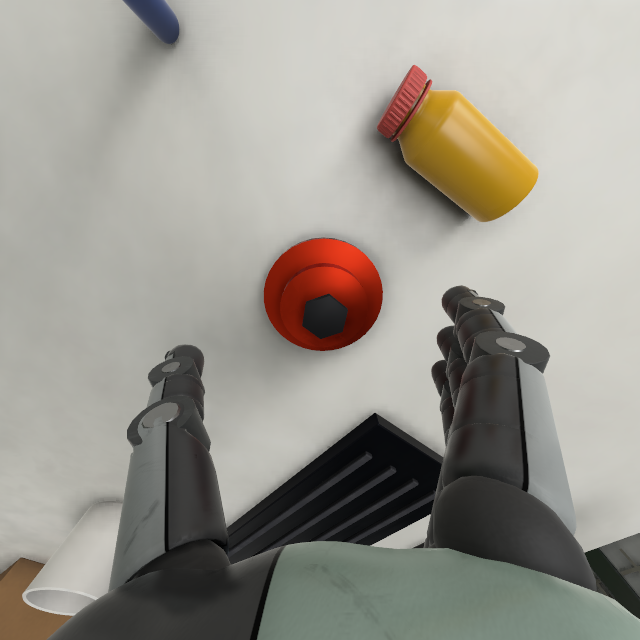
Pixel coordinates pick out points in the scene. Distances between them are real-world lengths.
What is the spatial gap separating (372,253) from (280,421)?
218mm

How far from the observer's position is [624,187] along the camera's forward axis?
0.178 meters

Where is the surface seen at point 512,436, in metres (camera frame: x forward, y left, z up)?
(0.043, -0.035, -0.021)

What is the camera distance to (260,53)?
143 millimetres

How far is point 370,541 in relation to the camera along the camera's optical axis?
0.381m

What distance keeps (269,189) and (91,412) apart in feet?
1.051

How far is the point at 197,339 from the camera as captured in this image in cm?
23.1

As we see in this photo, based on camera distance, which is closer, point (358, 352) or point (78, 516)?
point (358, 352)

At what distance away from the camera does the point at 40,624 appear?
1.311 ft

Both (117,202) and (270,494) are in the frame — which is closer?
(117,202)

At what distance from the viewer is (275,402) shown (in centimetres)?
26.9

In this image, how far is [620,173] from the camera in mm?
174

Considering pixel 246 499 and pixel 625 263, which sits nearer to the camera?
pixel 625 263

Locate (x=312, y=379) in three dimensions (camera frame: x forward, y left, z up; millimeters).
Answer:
(255, 8, -65)

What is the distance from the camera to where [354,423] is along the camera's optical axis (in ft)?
0.937

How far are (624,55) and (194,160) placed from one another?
0.931 feet

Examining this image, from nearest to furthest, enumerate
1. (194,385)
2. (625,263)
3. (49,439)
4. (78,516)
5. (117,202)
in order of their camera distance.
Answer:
(194,385), (117,202), (625,263), (49,439), (78,516)

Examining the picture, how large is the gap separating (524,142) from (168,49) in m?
0.239

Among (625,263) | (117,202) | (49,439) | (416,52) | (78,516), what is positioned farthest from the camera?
(78,516)

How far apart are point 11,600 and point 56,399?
1.516 feet

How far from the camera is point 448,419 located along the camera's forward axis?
0.347 ft

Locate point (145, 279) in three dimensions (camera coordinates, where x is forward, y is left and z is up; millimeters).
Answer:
(203, 152, 35)

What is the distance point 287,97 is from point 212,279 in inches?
5.55
